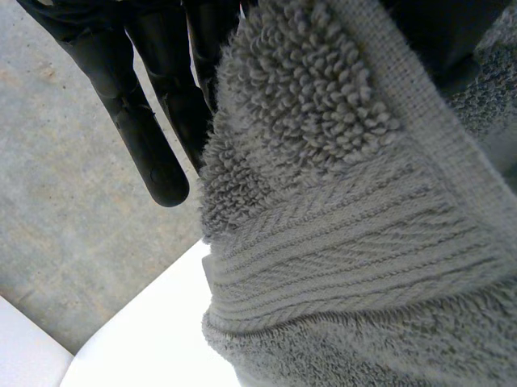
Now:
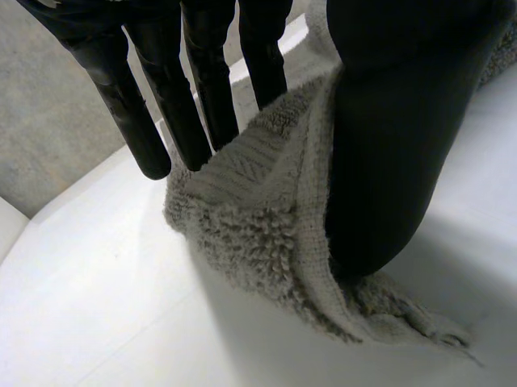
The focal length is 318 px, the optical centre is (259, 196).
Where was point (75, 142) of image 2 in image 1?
[120, 271]
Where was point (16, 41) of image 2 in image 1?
[74, 188]
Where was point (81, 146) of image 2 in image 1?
[125, 274]
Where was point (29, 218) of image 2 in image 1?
[73, 355]
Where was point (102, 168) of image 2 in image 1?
[146, 296]
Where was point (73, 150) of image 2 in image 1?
[118, 279]
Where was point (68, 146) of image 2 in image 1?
[113, 275]
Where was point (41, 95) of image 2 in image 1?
[92, 231]
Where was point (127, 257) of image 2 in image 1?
out of view
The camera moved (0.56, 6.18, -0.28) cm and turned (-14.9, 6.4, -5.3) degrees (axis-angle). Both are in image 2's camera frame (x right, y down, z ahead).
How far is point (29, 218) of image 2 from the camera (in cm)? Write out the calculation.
In image 1: (73, 355)
Lens distortion: small
Without the rotation = (73, 355) rotated by (14.9, -6.4, 5.3) degrees = (30, 251)
Disparity in y = 251 - 218 = 33 px
Pixels from centre = 251 - 196 = 55 px
Depth = (focal length × move down - pixels from centre × move ahead) / disparity = (318 × 6.18 - 55 × (-0.28)) / 33 = (1965.24 - (-15.4)) / 33 = 1980.64 / 33 = 60.0 cm
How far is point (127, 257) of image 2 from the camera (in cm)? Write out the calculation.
In image 1: out of view, so can't triangulate
Estimated depth ≈ 27.5 cm
